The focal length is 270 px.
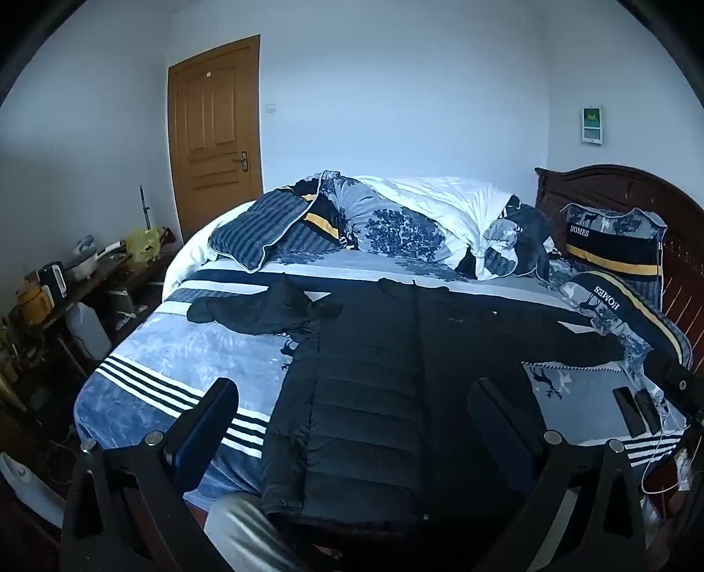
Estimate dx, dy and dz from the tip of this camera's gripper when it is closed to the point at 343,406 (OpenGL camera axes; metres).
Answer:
(-0.012, -0.145, -0.313)

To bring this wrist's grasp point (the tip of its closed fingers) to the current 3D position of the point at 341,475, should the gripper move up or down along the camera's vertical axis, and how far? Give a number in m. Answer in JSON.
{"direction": "down", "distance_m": 0.217}

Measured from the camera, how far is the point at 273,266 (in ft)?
3.379

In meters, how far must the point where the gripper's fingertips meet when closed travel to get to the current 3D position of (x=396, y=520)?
0.305

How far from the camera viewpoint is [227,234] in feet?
3.428

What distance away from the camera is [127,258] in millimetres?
1253

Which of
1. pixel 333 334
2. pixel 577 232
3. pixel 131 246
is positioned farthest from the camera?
pixel 131 246

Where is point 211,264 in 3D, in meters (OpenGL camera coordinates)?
(-0.624, 0.173, -1.088)

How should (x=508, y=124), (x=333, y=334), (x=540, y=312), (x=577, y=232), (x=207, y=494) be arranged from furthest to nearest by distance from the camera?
1. (x=508, y=124)
2. (x=577, y=232)
3. (x=540, y=312)
4. (x=333, y=334)
5. (x=207, y=494)

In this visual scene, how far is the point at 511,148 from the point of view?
1653 millimetres

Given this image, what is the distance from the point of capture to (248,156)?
6.298 ft

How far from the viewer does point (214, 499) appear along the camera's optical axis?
0.310m

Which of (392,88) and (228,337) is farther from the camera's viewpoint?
(392,88)

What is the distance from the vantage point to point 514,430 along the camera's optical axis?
2.69 inches

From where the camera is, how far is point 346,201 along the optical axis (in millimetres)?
1120

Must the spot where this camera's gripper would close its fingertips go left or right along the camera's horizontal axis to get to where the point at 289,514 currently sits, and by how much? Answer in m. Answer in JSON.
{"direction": "left", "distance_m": 0.087}

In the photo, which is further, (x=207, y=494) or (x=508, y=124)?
(x=508, y=124)

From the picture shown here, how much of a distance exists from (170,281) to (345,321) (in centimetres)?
83.8

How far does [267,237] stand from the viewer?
1.014 meters

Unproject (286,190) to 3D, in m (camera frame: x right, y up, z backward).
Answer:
(-0.300, 0.524, -1.156)

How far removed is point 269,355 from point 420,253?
71.7cm

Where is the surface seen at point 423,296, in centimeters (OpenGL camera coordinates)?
(20.7, 1.9, -74.7)

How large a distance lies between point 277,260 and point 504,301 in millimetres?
875

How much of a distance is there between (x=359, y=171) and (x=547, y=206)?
1.505 meters

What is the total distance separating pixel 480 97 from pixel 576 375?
210.3cm

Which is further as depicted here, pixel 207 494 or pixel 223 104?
pixel 223 104

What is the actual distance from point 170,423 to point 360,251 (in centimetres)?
94.2
